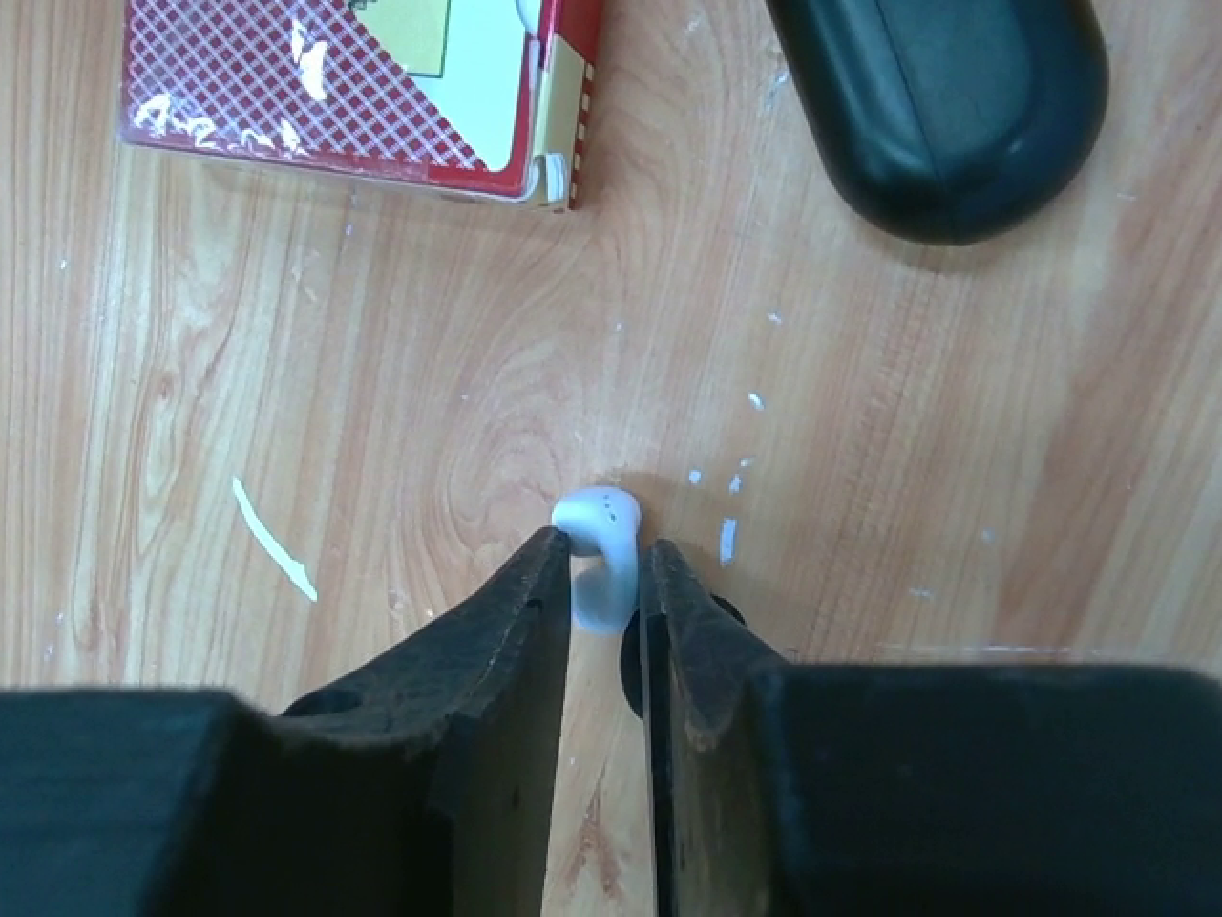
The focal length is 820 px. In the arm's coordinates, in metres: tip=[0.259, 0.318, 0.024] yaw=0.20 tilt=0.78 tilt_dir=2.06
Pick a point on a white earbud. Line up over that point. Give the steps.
White earbud: pixel (594, 514)
Where the gripper would land: (608, 548)
Gap right in the image ≈ -0.003 m
Gap up in the image ≈ 0.006 m
Image right, in the arm's axes = (cos(yaw), sin(yaw)) = (cos(0.20), sin(0.20)) = (0.980, 0.199)
Image up, in the arm's axes = (-sin(yaw), cos(yaw)) = (-0.199, 0.980)
Move = gap right * image right + gap up * image up = -0.003 * (0.980, 0.199) + 0.006 * (-0.199, 0.980) = (-0.004, 0.005) m
Target = tip + move = (0.259, 0.318) + (-0.004, 0.005) = (0.255, 0.323) m
Length of the move = sqrt((-0.004)^2 + 0.005^2) = 0.006 m
Lined up already (within 0.02 m)? 0.006 < 0.02, so yes
